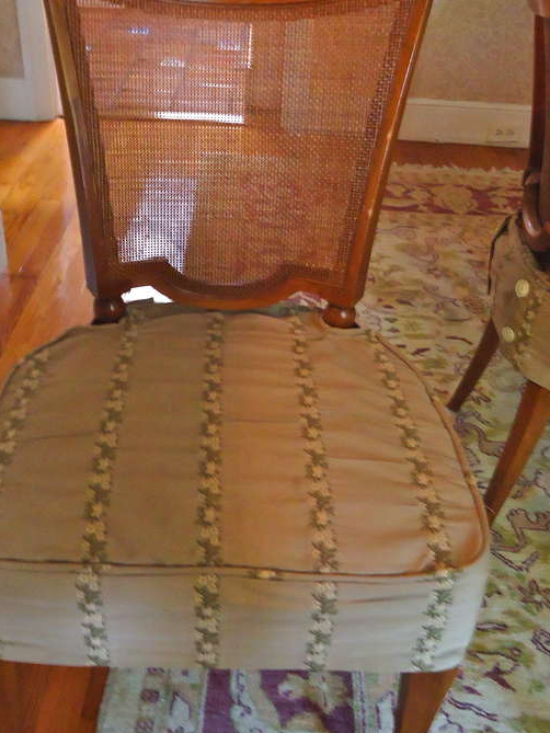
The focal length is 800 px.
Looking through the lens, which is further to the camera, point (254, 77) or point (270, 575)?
point (254, 77)

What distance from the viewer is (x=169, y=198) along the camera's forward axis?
1.12 meters

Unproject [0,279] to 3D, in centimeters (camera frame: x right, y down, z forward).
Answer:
(-76, -24, 219)

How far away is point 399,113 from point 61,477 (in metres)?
0.64

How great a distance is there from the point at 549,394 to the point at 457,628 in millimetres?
546

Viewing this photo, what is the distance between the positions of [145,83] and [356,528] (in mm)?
638

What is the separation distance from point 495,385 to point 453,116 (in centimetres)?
167

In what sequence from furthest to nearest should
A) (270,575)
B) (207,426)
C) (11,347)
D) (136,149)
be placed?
(11,347) → (136,149) → (207,426) → (270,575)

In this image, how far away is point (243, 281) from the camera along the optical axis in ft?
3.81

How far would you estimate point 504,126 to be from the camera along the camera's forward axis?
10.5 feet

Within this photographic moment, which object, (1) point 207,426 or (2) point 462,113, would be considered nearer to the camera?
(1) point 207,426

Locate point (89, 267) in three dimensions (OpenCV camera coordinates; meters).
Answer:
(-0.26, -0.14, 1.12)

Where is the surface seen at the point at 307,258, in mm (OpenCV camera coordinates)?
(45, -154, 1146)

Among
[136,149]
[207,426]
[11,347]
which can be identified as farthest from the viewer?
[11,347]

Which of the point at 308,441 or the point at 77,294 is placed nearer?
the point at 308,441

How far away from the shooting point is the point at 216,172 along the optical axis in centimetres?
111

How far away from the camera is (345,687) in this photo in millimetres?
1210

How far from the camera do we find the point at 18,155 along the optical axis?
2989 mm

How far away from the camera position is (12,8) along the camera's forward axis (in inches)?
123

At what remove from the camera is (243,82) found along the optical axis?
41.7 inches

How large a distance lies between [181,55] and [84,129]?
0.16 metres

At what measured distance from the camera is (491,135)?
10.6 ft

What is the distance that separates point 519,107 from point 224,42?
2.43 metres
